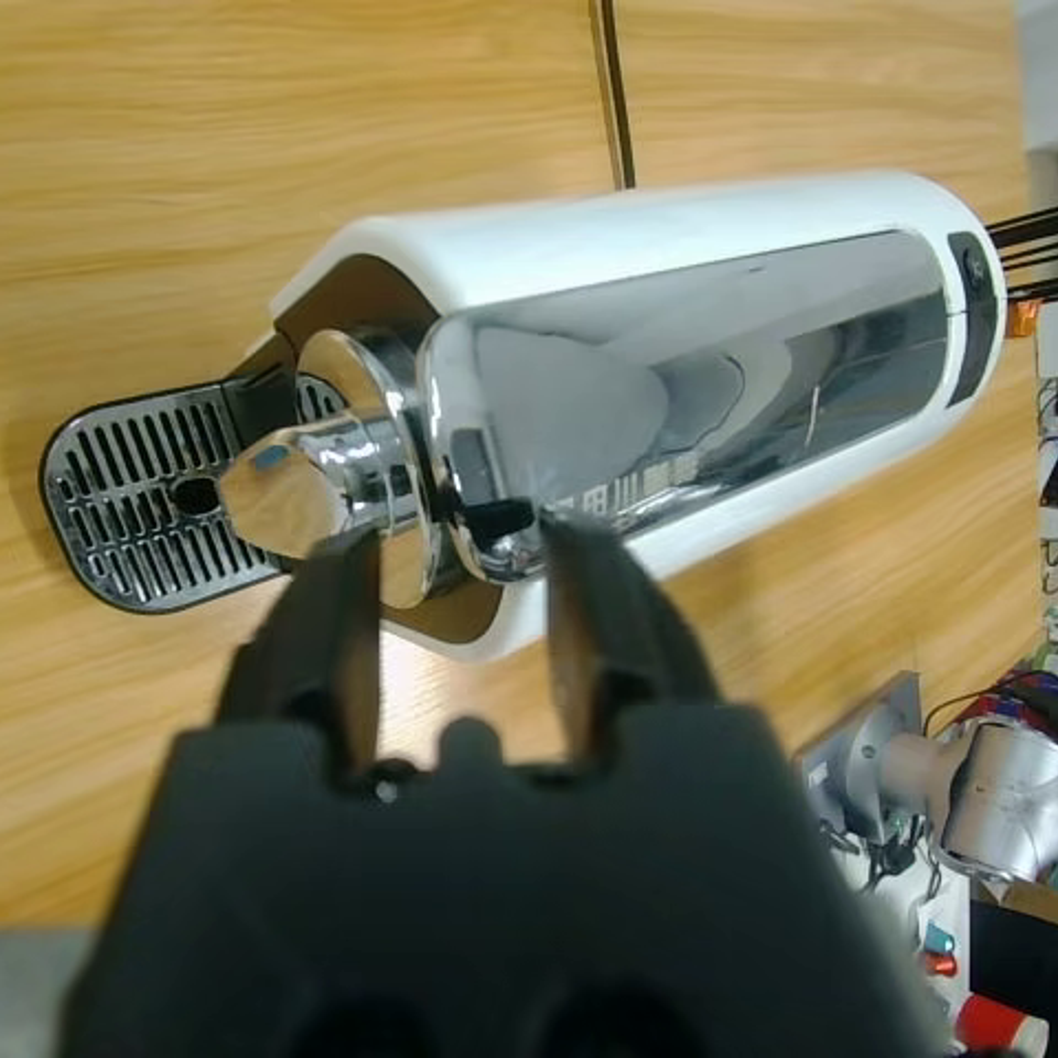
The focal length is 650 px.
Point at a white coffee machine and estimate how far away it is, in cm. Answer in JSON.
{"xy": [697, 333], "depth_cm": 14.0}
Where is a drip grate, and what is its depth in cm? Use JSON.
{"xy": [157, 505], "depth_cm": 26.0}
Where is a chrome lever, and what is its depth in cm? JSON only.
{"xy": [389, 455], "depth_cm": 13.4}
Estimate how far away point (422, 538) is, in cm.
14.4
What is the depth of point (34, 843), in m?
0.274
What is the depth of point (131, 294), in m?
0.268
